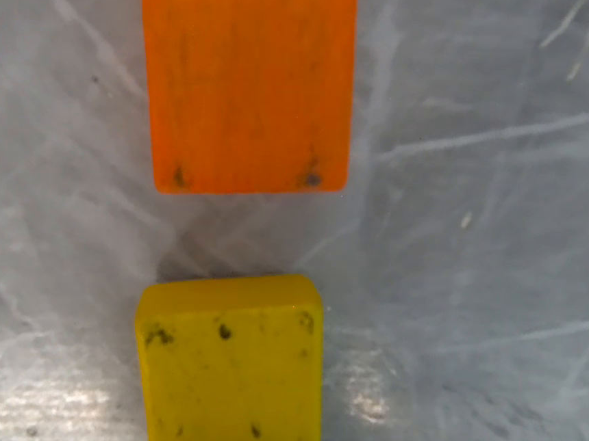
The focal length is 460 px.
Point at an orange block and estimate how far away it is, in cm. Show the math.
Position in the image: (246, 24)
Opposite edges: (143, 30), (355, 30)
Span in the image = 355 - 143 = 212 px
Real span ≈ 2.9 cm
Depth = focal length × real span / span in the image = 460 × 2.9 / 212 = 6.3 cm
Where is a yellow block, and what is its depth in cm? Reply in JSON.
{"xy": [233, 386], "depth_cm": 7.5}
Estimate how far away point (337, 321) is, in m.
0.091
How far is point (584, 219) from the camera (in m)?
0.087
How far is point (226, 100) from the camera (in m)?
0.064
